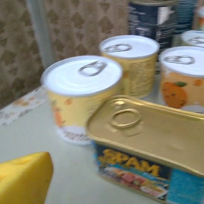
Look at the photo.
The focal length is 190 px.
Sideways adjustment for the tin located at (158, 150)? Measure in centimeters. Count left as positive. -2
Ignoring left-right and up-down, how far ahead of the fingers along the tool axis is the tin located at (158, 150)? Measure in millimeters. 25
